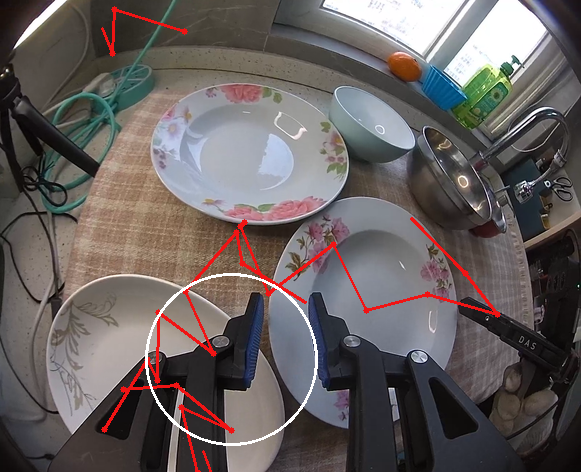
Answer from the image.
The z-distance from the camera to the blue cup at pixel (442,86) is 29.8 centimeters.
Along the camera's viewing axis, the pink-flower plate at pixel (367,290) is 18.7 centimeters out.
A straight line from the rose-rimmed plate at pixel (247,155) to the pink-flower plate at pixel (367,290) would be 16.9 centimeters long.
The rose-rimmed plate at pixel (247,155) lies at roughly 20.3 centimeters from the camera.
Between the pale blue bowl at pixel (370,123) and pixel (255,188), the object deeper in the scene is the pale blue bowl at pixel (370,123).
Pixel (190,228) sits 16.6 centimeters from the camera.
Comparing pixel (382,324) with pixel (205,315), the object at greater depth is pixel (382,324).
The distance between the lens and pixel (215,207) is 14.6 centimeters.
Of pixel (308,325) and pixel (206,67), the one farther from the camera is pixel (206,67).
